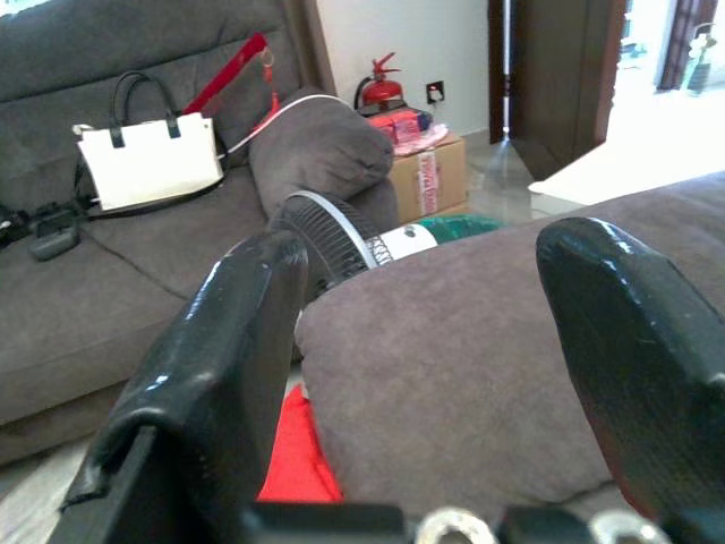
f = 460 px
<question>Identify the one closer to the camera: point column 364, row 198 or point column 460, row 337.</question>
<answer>Point column 460, row 337.</answer>
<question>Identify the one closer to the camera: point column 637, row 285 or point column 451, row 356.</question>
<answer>Point column 637, row 285.</answer>
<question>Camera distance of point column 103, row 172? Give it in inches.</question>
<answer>42.2 inches.</answer>
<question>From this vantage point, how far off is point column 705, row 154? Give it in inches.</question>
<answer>40.7 inches.</answer>
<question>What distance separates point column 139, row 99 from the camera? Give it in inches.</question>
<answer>46.6 inches.</answer>
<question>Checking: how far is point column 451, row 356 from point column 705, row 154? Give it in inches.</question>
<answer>39.8 inches.</answer>
